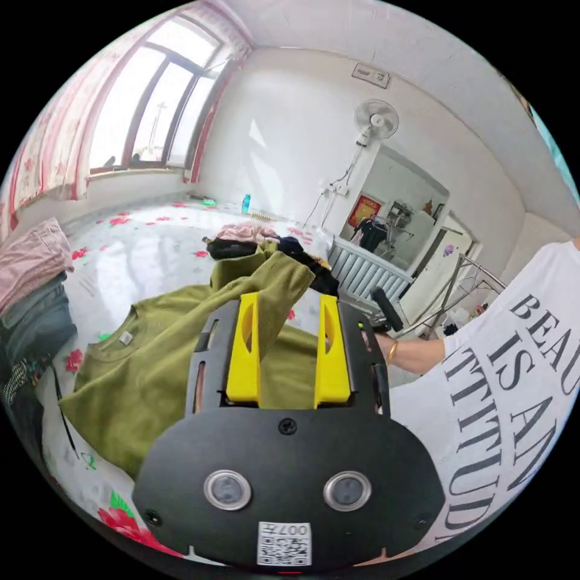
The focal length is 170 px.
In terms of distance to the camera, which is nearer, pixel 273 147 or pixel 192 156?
pixel 192 156

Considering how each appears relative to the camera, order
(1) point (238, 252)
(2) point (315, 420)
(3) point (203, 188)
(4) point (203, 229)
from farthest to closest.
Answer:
(3) point (203, 188)
(4) point (203, 229)
(1) point (238, 252)
(2) point (315, 420)

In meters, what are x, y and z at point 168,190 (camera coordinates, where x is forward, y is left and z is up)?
(1.612, 1.624, 1.369)

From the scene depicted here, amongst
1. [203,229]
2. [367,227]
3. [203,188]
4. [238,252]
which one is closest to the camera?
[238,252]

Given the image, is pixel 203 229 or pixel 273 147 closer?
pixel 203 229

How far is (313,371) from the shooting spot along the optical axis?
0.507m

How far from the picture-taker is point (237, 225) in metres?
1.074

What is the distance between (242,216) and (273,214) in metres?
0.540

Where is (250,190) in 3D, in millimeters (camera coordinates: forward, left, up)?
(2085, 587, 1470)

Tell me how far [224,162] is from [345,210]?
1836mm

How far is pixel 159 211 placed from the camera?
1275 mm

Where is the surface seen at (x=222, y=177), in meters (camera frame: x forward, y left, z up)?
(1.989, 1.014, 1.695)

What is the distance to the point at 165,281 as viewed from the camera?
0.620 meters

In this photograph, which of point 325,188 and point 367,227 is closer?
point 325,188

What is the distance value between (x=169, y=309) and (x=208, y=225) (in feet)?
3.591

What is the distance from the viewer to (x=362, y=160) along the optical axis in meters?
1.661

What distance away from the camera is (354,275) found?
247.3 cm

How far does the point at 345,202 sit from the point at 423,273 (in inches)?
102.92

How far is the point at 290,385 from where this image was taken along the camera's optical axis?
448mm

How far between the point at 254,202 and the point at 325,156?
1157 millimetres

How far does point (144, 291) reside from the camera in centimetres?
52.8

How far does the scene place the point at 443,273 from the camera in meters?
2.521

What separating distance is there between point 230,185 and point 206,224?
122.3cm
